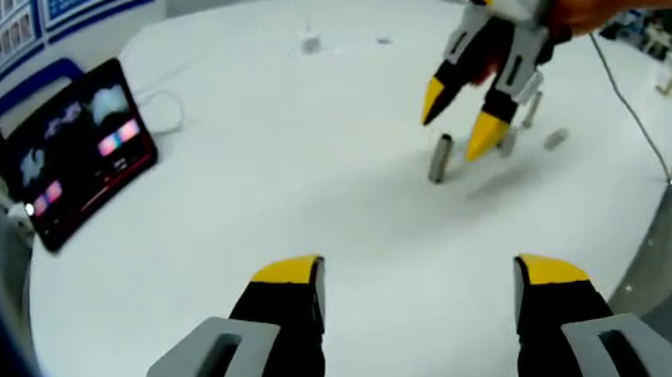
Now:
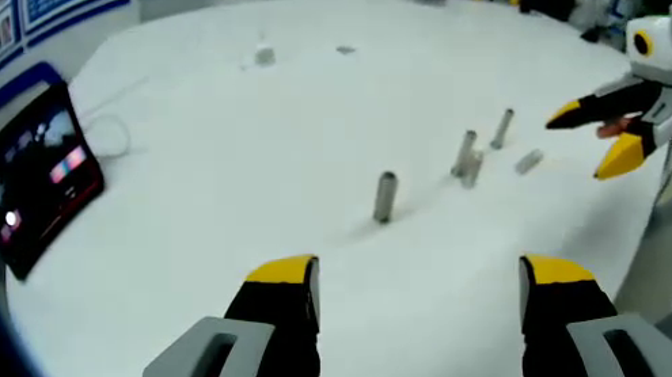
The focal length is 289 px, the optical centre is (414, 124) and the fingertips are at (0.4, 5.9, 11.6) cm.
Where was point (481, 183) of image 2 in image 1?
[514, 158]
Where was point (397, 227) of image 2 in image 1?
[445, 190]
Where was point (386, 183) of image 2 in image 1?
[443, 148]
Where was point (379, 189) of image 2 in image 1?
[435, 154]
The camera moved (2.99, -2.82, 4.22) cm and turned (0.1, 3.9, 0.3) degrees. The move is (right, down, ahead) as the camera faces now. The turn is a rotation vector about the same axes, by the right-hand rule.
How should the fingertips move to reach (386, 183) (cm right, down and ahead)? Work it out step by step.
In image 1: (443, 148)
Lens distortion: small
Corrected for the turn = (443, 148) rotated by (-0.1, -3.9, -0.3) degrees = (423, 148)
Shift in x = 423 - 386 = 37 px
Pixels from centre = 423 - 414 = 9 px
Depth = (focal length * move right - pixels from centre * move ahead) / shift = (289 * 2.99 - 9 * 4.22) / 37 = (864.11 - 37.98) / 37 = 826.13 / 37 = 22.3 cm
Right of the camera = (x - centre x) * depth / focal length = (386 - 414) * 22.3 / 289 = -2.2 cm
Down from the camera = (y - centre y) * depth / focal length = (183 - 124) * 22.3 / 289 = 4.6 cm
From the fingertips = (right, down, depth) - fingertips = (-2.2, 4.6, 22.3) - (0.4, 5.9, 11.6) = (-2.6, -1.3, 10.7) cm
Between the fingers? no
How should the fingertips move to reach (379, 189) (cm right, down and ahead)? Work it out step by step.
In image 1: (435, 154)
Lens distortion: small
Corrected for the turn = (435, 154) rotated by (-0.1, -3.9, -0.3) degrees = (415, 154)
Shift in x = 415 - 379 = 36 px
Pixels from centre = 415 - 414 = 1 px
Depth = (focal length * move right - pixels from centre * move ahead) / shift = (289 * 2.99 - 1 * 4.22) / 36 = (864.11 - 4.22) / 36 = 859.89 / 36 = 23.9 cm
Right of the camera = (x - centre x) * depth / focal length = (379 - 414) * 23.9 / 289 = -2.9 cm
Down from the camera = (y - centre y) * depth / focal length = (189 - 124) * 23.9 / 289 = 5.4 cm
From the fingertips = (right, down, depth) - fingertips = (-2.9, 5.4, 23.9) - (0.4, 5.9, 11.6) = (-3.3, -0.5, 12.3) cm
Between the fingers? no
